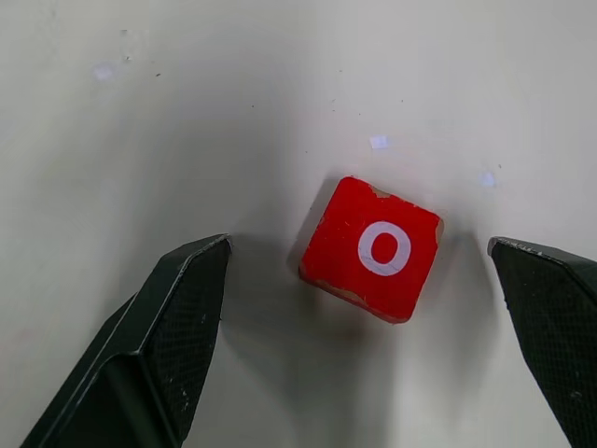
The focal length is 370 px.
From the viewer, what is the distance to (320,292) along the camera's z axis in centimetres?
11.2

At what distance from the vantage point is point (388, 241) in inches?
3.99

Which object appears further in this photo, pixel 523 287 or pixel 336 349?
pixel 336 349

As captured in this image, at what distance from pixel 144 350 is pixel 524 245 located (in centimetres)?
8.6

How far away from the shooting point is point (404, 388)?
0.106 meters

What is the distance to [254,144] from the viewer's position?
0.124m

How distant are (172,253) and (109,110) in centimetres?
7.3

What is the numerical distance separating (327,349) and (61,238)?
8.7cm

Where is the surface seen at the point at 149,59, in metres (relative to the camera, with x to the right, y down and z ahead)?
(-0.052, -0.059, 0.131)

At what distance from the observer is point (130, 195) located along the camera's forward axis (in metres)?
0.115

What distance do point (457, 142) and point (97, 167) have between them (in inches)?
4.87

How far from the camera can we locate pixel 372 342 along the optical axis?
0.359 feet

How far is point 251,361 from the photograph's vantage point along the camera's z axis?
0.104 metres

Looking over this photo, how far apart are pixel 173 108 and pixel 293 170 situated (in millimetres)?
47

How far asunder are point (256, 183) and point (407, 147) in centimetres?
5.5

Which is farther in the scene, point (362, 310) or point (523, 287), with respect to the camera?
point (362, 310)

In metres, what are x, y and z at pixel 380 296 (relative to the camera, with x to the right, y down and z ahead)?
(0.023, 0.019, 0.097)

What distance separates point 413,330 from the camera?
111mm

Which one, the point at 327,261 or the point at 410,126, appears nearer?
the point at 327,261

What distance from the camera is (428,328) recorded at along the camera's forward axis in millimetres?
112

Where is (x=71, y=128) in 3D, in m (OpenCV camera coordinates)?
(-0.074, -0.032, 0.121)
